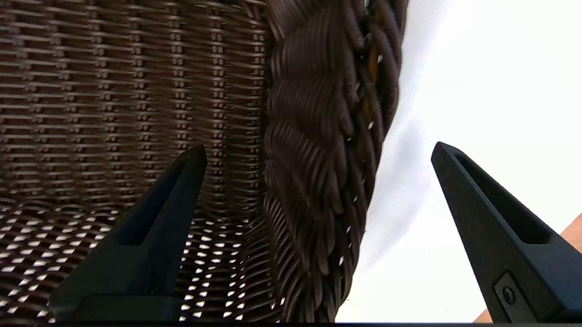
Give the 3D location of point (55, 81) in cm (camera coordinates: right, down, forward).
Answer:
(-12.1, -4.3, 15.0)

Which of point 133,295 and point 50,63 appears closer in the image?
point 133,295

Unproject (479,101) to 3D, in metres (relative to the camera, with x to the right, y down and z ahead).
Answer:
(0.130, -0.044, 0.203)

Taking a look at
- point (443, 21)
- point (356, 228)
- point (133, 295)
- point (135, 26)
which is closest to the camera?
point (133, 295)

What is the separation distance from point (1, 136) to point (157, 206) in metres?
0.14

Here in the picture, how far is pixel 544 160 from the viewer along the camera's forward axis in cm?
21.6

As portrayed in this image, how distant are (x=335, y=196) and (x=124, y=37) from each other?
0.13 m

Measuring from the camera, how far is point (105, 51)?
0.477 ft

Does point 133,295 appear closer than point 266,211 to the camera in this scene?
Yes

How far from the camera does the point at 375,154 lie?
0.08 m

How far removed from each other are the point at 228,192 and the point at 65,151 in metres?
0.09

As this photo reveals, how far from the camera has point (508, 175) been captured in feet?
0.72

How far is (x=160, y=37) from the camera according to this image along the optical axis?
0.14 meters

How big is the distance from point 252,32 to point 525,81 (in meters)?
0.19

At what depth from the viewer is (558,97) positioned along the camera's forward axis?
202 mm

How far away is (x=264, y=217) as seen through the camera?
0.548 ft

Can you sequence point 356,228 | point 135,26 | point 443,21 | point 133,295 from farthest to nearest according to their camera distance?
point 443,21 → point 135,26 → point 356,228 → point 133,295

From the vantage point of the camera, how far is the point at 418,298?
256 mm

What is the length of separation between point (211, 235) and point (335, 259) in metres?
0.10

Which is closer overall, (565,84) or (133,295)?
(133,295)

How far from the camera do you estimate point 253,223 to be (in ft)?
0.58

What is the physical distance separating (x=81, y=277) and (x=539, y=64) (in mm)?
266

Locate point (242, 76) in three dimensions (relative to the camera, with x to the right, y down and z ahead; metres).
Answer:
(-0.025, -0.045, 0.149)
